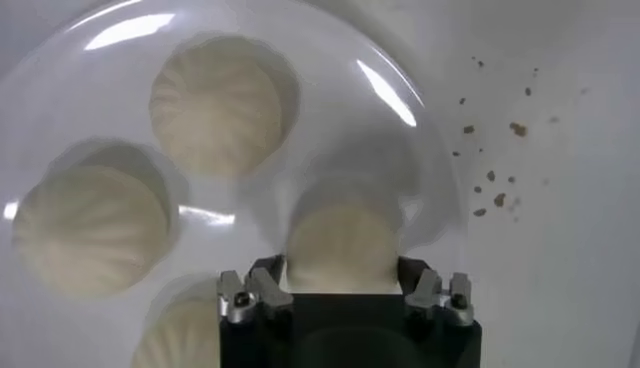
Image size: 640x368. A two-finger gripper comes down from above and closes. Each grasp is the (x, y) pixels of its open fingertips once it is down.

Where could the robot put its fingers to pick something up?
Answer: [[65, 160], [141, 289]]

